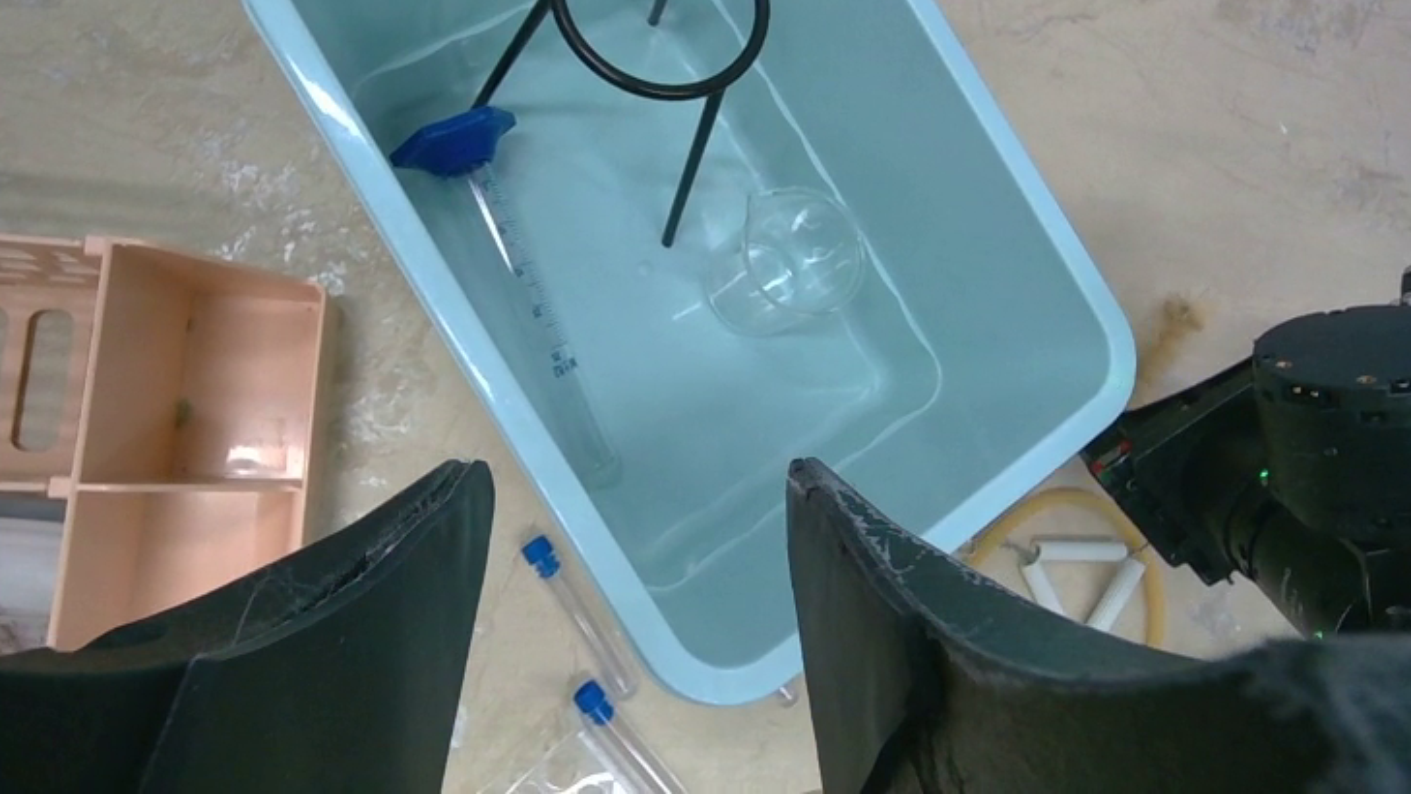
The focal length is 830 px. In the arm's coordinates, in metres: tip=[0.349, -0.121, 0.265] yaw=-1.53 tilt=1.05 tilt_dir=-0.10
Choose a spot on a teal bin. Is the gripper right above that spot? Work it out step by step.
Teal bin: at (949, 386)
Going straight down, the gripper lands at: (565, 489)
Error right in the image ~ 0.187 m
Error up in the image ~ 0.050 m
Image right, in the arm's axes = (cos(yaw), sin(yaw)) = (cos(-1.53), sin(-1.53)) = (0.041, -0.999)
Image up, in the arm's axes = (-sin(yaw), cos(yaw)) = (0.999, 0.041)
Move = error right * image right + error up * image up = 0.187 * (0.041, -0.999) + 0.050 * (0.999, 0.041) = (0.058, -0.185) m
New position = tip + move = (0.349, -0.121) + (0.058, -0.185) = (0.407, -0.306) m
Distance to move = sqrt(0.058**2 + (-0.185)**2) = 0.194 m
Lined up (within 0.02 m)? 0.194 >= 0.02, so no
